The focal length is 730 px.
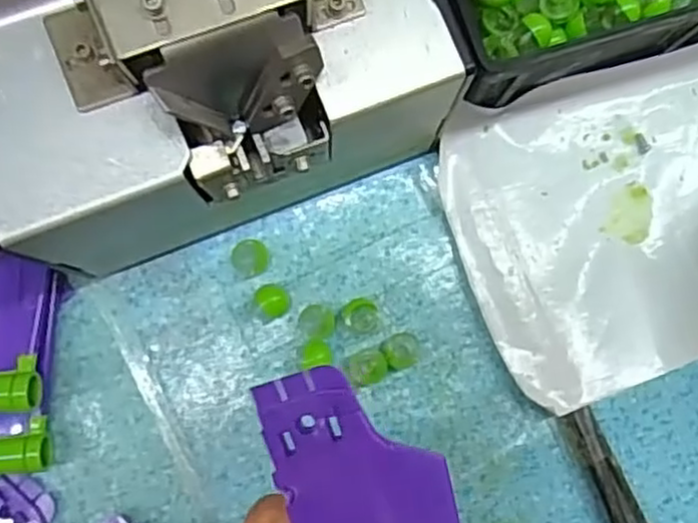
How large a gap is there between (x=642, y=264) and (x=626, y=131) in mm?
50

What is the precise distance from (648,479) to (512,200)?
11.1 cm

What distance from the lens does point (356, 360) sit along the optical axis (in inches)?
9.87

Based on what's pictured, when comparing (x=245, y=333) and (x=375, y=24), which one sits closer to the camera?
(x=375, y=24)

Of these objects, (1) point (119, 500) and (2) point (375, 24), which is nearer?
(2) point (375, 24)

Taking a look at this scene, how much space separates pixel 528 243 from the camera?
25.4 centimetres

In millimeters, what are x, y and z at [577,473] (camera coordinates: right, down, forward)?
(81, 75, 251)

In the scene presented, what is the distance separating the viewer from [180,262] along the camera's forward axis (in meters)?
0.255

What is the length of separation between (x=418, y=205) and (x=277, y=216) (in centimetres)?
5.0

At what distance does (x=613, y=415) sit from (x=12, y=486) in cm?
20.2

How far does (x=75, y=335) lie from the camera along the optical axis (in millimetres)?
253

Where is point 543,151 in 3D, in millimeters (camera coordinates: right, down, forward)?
(72, -40, 262)

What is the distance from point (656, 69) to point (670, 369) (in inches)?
4.44

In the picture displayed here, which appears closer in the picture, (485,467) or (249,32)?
(249,32)

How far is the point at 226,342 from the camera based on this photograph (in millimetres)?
253

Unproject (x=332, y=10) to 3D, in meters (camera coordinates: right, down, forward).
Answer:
(-0.004, -0.062, 0.180)

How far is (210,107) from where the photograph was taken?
0.176 metres

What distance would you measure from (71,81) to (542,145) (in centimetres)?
16.0

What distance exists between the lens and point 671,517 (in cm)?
25.0

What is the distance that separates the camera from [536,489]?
0.822 ft

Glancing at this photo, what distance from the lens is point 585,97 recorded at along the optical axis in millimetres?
265
